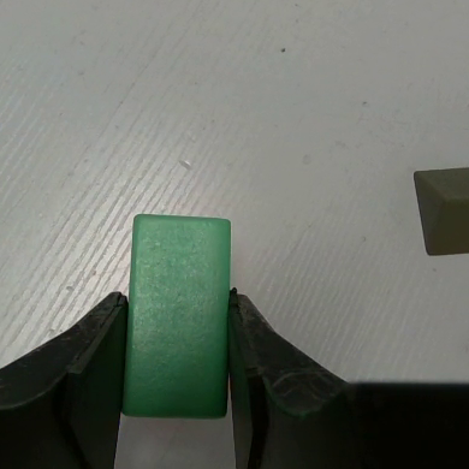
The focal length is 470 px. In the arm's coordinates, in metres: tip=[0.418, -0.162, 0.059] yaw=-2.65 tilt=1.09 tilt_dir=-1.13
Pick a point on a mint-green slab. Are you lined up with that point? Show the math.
Mint-green slab: pixel (178, 313)
Spot straight below the gripper: (178, 305)
Error right in the picture ≈ 0.000 m
Error up in the picture ≈ -0.004 m
Picture right, in the arm's axes = (cos(yaw), sin(yaw)) = (cos(-2.65), sin(-2.65)) = (-0.882, -0.472)
Picture up, in the arm's axes = (-sin(yaw), cos(yaw)) = (0.472, -0.882)
Move = error right × picture right + error up × picture up = 0.000 × (-0.882, -0.472) + (-0.004) × (0.472, -0.882) = (-0.002, 0.004) m
Goal = tip + move = (0.418, -0.162) + (-0.002, 0.004) = (0.416, -0.158) m
Length of the move = √((-0.002)² + 0.004²) = 0.004 m
Lined up (within 0.02 m)? 0.004 < 0.02, so yes
